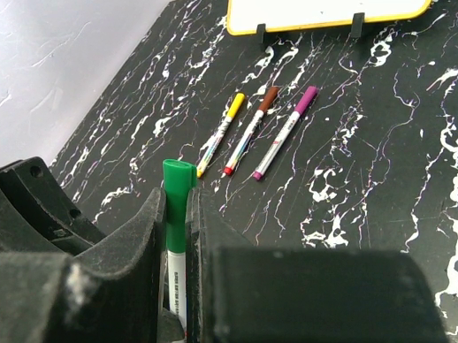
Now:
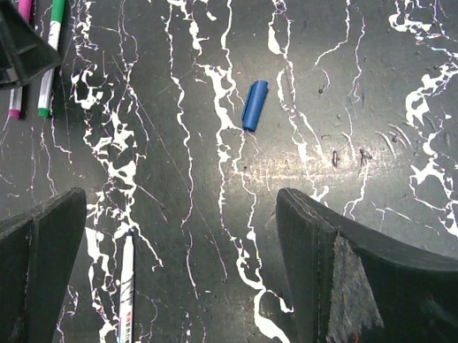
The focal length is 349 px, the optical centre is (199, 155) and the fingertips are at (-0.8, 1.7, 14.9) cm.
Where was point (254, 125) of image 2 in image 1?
out of view
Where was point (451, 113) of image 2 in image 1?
out of view
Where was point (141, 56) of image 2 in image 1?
[388, 180]
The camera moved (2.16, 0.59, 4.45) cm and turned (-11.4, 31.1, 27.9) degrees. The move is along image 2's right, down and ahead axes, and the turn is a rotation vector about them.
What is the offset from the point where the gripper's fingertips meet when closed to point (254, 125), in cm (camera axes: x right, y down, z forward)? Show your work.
In image 1: out of view, so can't triangulate
Depth ≈ 28.8 cm
Right of the camera = (x - centre x) · depth / focal length = (254 - 199) · 28.8 / 349 = 4.5 cm
Down from the camera = (y - centre y) · depth / focal length = (125 - 155) · 28.8 / 349 = -2.5 cm
From the fingertips = (right, down, depth) - fingertips = (4.5, -2.5, 28.8) - (-0.8, 1.7, 14.9) = (5.3, -4.2, 13.9) cm
If I closed now, would that point be between the fingertips? no
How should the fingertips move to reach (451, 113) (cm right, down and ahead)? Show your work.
In image 1: out of view, so can't triangulate
Depth ≈ 26.0 cm
Right of the camera ≈ 19.0 cm
Down from the camera ≈ -3.2 cm
From the fingertips = (right, down, depth) - fingertips = (19.0, -3.2, 26.0) - (-0.8, 1.7, 14.9) = (19.8, -4.9, 11.1) cm
If I closed now, would that point be between the fingertips? no
